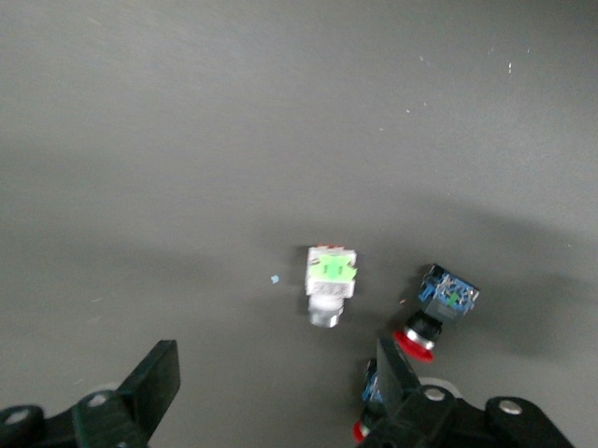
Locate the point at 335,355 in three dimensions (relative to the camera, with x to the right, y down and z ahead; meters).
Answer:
(0.032, 0.119, 0.337)

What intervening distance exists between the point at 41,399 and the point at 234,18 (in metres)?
0.380

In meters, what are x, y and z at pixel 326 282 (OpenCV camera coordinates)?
(0.019, 0.043, 0.286)

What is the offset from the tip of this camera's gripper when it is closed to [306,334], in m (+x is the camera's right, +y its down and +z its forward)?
(0.014, 0.035, 0.166)

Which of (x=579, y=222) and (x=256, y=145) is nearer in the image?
(x=256, y=145)

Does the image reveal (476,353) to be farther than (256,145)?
Yes

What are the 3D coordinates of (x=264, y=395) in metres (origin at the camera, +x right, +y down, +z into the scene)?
(-0.035, 0.160, 0.345)

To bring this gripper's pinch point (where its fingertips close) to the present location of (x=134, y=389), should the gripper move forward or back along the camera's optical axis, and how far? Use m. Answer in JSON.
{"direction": "back", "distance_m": 0.049}

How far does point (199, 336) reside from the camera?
12.90 inches

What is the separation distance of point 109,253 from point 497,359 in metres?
0.367

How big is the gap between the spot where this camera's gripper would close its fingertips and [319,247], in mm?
146

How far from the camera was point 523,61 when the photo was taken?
0.278 meters

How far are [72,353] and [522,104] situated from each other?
1.454 ft

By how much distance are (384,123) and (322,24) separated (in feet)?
0.285

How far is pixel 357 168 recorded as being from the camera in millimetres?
295

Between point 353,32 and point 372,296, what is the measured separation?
8.51 inches

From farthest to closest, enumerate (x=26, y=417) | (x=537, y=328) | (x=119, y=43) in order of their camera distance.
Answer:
(x=537, y=328)
(x=119, y=43)
(x=26, y=417)

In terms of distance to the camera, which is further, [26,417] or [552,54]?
[552,54]

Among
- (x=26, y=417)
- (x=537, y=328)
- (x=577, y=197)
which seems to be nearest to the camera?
(x=26, y=417)

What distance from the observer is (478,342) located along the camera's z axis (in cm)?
33.8

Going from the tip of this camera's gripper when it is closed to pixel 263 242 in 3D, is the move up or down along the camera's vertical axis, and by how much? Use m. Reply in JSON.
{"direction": "up", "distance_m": 0.050}

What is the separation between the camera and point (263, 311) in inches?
12.72

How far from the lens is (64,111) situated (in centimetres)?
27.7

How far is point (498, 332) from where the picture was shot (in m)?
0.336

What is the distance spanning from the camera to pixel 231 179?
29.4 cm

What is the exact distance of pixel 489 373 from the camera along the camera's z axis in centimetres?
34.7

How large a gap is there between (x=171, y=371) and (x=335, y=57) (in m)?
0.241
